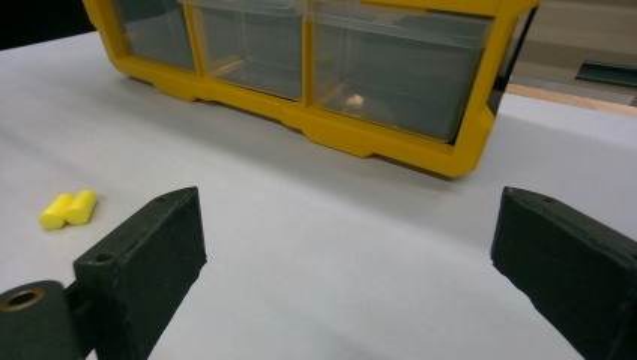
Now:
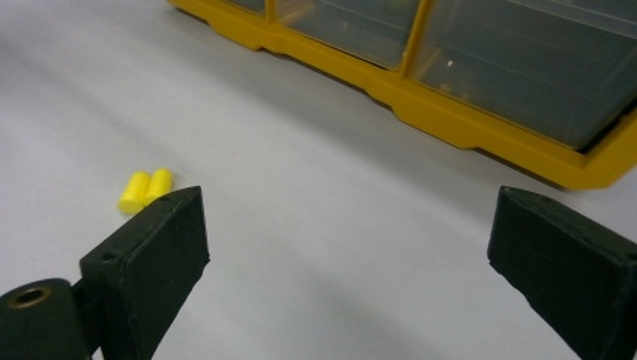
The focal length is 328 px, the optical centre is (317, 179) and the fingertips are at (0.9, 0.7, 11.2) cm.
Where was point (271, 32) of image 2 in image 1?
[201, 83]
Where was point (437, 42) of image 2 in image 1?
[340, 78]
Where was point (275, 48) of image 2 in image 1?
[206, 97]
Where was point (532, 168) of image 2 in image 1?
[418, 163]
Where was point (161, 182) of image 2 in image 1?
[83, 199]
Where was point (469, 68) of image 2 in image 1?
[369, 96]
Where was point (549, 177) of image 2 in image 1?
[431, 169]
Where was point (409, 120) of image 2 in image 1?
[318, 140]
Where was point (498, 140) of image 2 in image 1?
[386, 143]
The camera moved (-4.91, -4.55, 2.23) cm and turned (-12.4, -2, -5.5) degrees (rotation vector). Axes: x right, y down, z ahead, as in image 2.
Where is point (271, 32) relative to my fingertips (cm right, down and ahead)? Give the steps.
Match in image 1: (201, 83)
Lens distortion: small
Corrected for the turn = (201, 83) rotated by (12.4, 2, 5.5) degrees = (217, -10)
Disparity in x = 217 - 271 = -54 px
Pixels from centre = 217 - 317 = -100 px
Depth = (focal length * move right - pixels from centre * move ahead) / disparity = (328 * (-4.91) - (-100) * 2.23) / (-54) = (-1610.48 - (-223)) / (-54) = -1387.48 / (-54) = 25.7 cm
Right of the camera ~ -3.7 cm
Down from the camera ~ -11.7 cm
From the fingertips = (right, down, depth) - fingertips = (-3.7, -11.7, 25.7) - (0.9, 0.7, 11.2) = (-4.6, -12.4, 14.5) cm
If I closed now, would that point be between the fingertips? no
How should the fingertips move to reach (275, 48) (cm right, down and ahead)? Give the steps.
Match in image 1: (206, 97)
Lens distortion: small
Corrected for the turn = (206, 97) rotated by (12.4, 2, 5.5) degrees = (222, 7)
Disparity in x = 222 - 275 = -53 px
Pixels from centre = 222 - 317 = -95 px
Depth = (focal length * move right - pixels from centre * move ahead) / disparity = (328 * (-4.91) - (-95) * 2.23) / (-53) = (-1610.48 - (-211.85)) / (-53) = -1398.63 / (-53) = 26.4 cm
Right of the camera = (x - centre x) * depth / focal length = (275 - 317) * 26.4 / 328 = -3.4 cm
Down from the camera = (y - centre y) * depth / focal length = (48 - 179) * 26.4 / 328 = -10.5 cm
From the fingertips = (right, down, depth) - fingertips = (-3.4, -10.5, 26.4) - (0.9, 0.7, 11.2) = (-4.3, -11.2, 15.2) cm
If I closed now, would that point be between the fingertips? no
